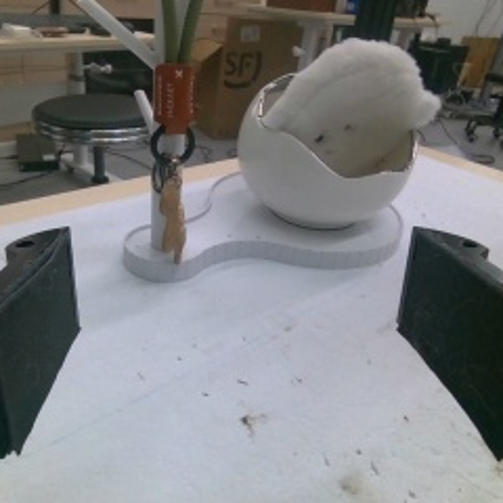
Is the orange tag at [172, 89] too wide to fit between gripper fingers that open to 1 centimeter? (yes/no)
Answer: Yes.
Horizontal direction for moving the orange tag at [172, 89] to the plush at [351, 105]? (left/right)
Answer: Right.
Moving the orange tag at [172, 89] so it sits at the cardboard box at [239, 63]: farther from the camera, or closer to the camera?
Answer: Farther.
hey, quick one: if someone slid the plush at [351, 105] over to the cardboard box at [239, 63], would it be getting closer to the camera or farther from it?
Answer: Farther.
